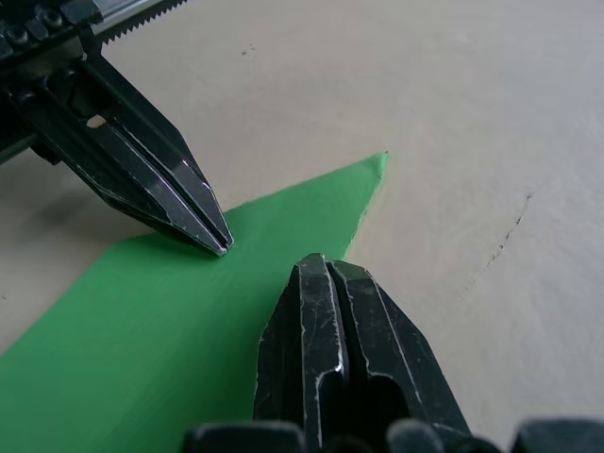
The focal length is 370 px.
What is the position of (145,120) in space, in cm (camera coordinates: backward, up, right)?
(-12.0, 3.5, -5.2)

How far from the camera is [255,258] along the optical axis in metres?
0.120

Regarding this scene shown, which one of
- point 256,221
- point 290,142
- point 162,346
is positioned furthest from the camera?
point 290,142

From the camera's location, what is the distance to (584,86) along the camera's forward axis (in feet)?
0.474

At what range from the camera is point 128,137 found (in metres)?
0.117

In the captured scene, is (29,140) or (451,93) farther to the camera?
(451,93)

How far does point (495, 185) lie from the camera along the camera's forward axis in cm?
12.4

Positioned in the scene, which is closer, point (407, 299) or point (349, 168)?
point (407, 299)

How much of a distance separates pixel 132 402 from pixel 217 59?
169mm

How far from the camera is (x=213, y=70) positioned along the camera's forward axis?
0.630 ft

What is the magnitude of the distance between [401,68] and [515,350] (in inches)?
5.10

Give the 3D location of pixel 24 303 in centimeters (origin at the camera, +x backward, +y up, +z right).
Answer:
(-13.2, -2.8, -10.1)

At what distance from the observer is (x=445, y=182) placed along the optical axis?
0.421 feet

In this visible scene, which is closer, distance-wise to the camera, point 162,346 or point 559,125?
point 162,346

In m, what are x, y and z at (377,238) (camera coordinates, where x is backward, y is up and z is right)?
(-0.119, -0.004, 0.025)

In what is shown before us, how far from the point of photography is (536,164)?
127mm

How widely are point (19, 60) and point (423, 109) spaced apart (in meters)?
0.138

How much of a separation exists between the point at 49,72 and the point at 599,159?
18.2 cm

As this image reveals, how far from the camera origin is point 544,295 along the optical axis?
0.332ft

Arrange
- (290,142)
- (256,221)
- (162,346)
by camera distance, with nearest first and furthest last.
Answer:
(162,346)
(256,221)
(290,142)

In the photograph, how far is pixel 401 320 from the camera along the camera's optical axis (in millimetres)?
69

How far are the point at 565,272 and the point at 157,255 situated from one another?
5.09 inches
